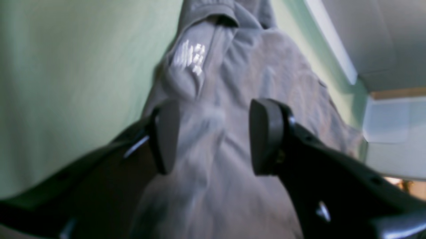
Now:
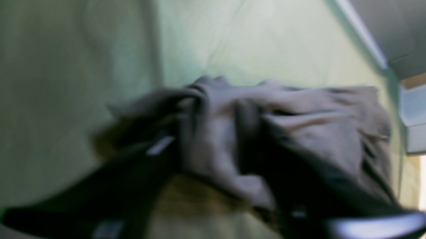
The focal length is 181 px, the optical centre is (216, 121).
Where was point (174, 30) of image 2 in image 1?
[73, 133]
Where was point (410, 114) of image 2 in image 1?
[374, 129]
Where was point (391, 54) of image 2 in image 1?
[366, 68]
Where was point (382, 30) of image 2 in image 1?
[360, 43]
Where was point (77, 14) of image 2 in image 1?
out of view
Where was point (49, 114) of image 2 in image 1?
out of view
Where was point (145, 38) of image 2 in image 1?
[24, 162]
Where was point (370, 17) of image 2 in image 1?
[350, 28]
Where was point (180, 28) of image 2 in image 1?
[83, 125]
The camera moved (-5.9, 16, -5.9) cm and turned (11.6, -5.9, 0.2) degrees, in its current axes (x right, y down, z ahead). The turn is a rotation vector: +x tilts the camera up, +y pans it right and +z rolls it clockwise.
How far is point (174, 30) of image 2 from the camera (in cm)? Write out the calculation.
In image 1: (73, 133)
Lens distortion: small
With the camera's turn undone = (73, 133) rotated by (-11.6, 5.9, -0.2) degrees = (97, 169)
Parallax in y = 169 - 30 = 139 px
Pixels from centre = 169 - 121 = 48 px
Depth = (focal length × move down - pixels from centre × move ahead) / parallax = (181 × 16 - 48 × (-5.9)) / 139 = (2896 - (-283.2)) / 139 = 3179.2 / 139 = 22.9 cm
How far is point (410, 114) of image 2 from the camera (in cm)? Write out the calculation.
In image 1: (374, 129)
Lens distortion: too large to triangulate
Depth ≈ 57.2 cm
